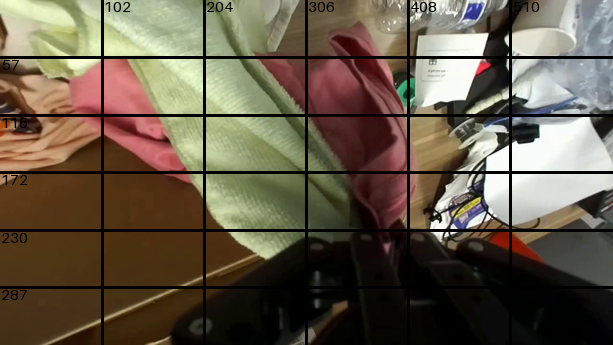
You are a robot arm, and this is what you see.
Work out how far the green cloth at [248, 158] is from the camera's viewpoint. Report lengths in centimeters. The green cloth at [248, 158] sits about 16.1cm away.
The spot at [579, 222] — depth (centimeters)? Maybe 146.5cm.
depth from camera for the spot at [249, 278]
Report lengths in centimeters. Maybe 10.4cm.
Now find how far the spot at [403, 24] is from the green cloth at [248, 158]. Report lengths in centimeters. My estimate is 36.7cm.
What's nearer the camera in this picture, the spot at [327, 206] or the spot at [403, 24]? Pretty sure it's the spot at [327, 206].
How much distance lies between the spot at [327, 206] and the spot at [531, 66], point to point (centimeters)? Estimated: 60.8cm.
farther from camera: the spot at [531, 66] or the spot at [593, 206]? That's the spot at [593, 206].
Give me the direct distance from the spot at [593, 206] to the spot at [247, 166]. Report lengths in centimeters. About 136.6cm.
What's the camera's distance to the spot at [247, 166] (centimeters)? About 16.1cm.
